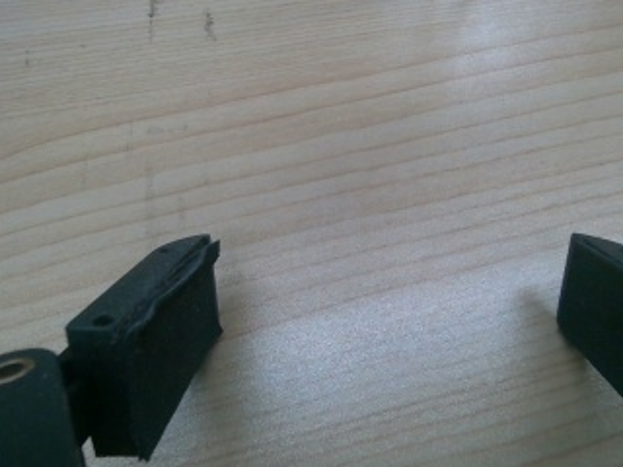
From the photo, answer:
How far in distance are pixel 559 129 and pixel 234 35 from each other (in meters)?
0.115

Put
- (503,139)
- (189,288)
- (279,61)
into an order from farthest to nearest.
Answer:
(279,61)
(503,139)
(189,288)

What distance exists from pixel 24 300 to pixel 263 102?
86mm

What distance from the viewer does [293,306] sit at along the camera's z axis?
105 millimetres

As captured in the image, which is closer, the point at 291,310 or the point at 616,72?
the point at 291,310

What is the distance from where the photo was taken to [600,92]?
13.1 centimetres

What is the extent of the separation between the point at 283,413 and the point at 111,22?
0.152 metres

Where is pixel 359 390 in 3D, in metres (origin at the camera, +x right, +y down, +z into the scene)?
(0.011, 0.036, 0.096)

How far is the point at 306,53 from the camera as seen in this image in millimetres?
147

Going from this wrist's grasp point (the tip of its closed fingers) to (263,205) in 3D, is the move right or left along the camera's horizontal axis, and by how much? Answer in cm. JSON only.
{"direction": "left", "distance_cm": 3.1}

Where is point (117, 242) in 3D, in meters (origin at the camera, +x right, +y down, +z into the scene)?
(-0.052, 0.002, 0.117)

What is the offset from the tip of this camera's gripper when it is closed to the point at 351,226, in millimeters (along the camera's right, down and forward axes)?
(-7, -9, 2)

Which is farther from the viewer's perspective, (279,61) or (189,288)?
(279,61)

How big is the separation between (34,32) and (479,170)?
16.6 centimetres

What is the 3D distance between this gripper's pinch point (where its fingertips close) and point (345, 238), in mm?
11

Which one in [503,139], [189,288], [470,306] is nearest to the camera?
[189,288]

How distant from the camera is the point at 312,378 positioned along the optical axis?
3.84 inches

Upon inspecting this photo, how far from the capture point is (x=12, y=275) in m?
0.115

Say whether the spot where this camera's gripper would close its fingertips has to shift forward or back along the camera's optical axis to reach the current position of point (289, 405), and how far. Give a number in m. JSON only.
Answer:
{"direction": "back", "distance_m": 0.017}

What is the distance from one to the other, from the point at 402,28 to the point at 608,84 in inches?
2.85

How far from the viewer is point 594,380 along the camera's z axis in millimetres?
93

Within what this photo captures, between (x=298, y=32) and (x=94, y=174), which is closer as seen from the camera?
(x=94, y=174)

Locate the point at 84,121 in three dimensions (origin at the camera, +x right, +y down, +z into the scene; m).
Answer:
(-0.072, -0.036, 0.139)

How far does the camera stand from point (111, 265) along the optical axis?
0.114 meters

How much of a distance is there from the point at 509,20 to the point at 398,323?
0.401 feet

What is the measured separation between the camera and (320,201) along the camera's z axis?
119mm

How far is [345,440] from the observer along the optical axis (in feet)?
0.299
